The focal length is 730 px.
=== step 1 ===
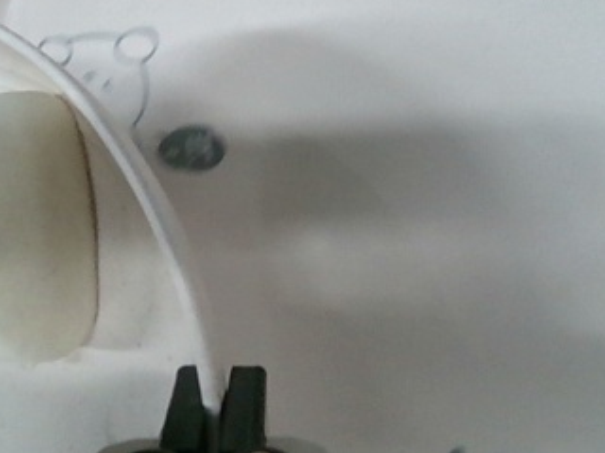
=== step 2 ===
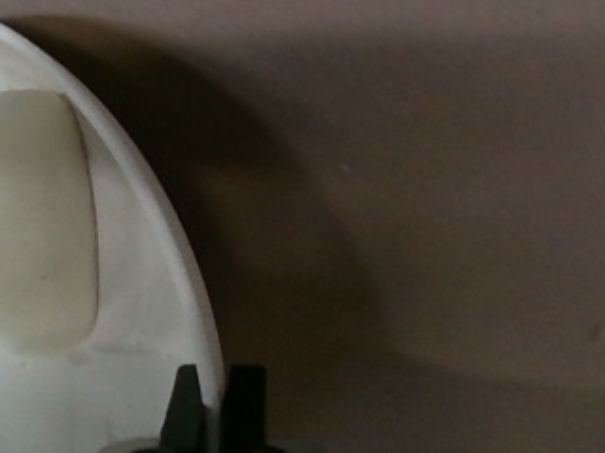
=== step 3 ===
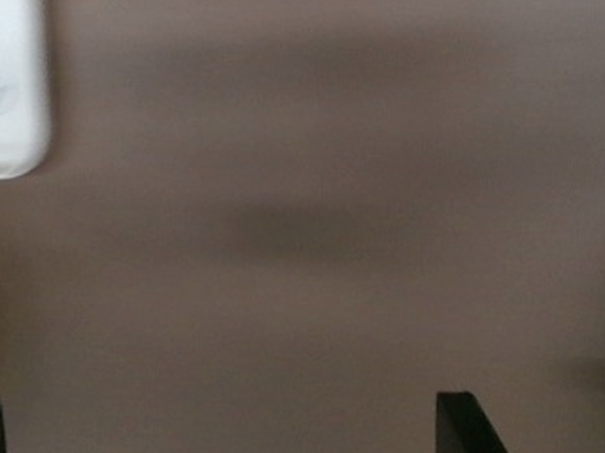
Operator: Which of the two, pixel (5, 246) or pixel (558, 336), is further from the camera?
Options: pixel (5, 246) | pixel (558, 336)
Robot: pixel (5, 246)
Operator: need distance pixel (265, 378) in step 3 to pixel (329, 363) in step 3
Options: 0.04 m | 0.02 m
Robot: 0.04 m
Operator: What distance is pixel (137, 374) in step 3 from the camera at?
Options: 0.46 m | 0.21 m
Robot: 0.46 m
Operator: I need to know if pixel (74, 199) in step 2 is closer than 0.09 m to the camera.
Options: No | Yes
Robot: No
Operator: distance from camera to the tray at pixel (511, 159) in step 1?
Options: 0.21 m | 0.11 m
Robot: 0.21 m
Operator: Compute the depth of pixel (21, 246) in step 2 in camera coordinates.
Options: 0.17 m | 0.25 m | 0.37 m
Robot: 0.17 m
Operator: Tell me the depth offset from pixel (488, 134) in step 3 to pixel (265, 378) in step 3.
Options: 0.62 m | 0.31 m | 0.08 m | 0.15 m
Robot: 0.08 m
